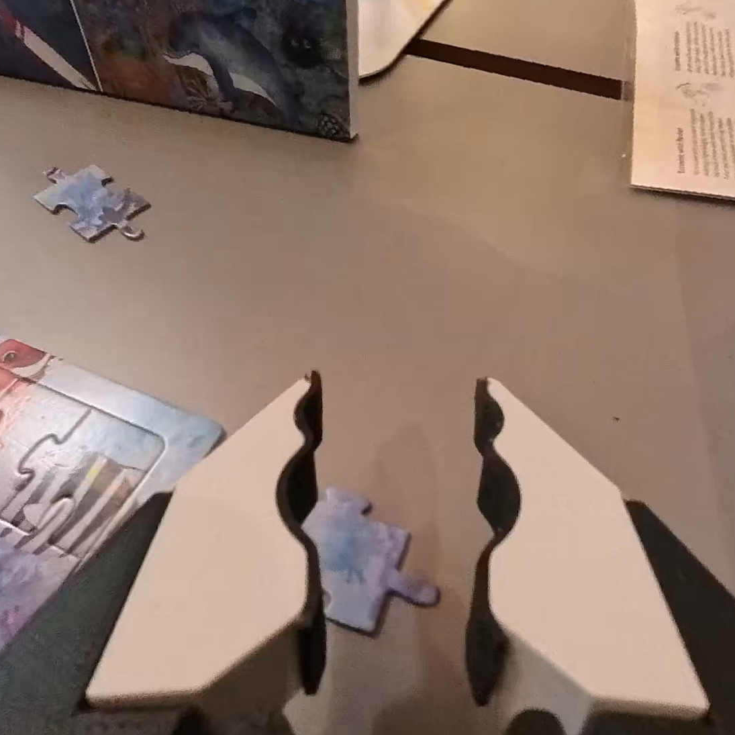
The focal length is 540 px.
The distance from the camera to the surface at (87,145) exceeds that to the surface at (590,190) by 4.5 cm.
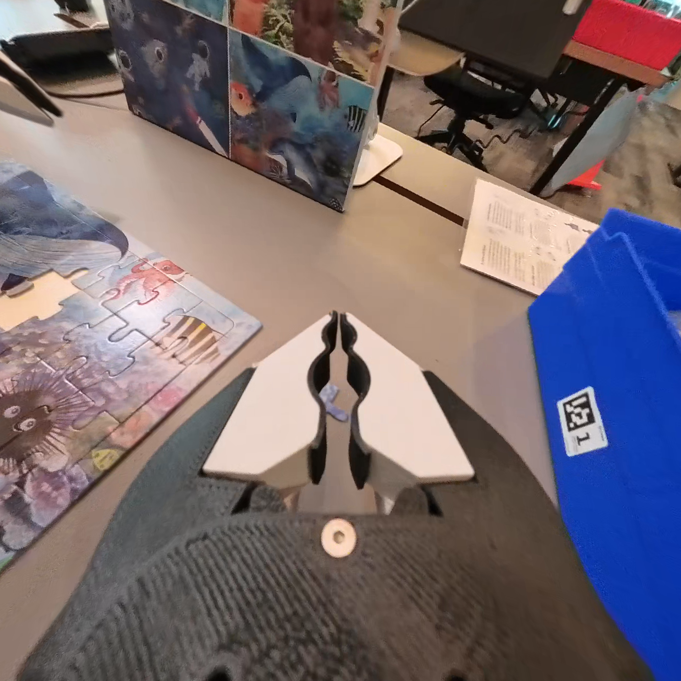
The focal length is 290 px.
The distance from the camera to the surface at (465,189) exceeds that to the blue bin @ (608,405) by 23.9 cm.
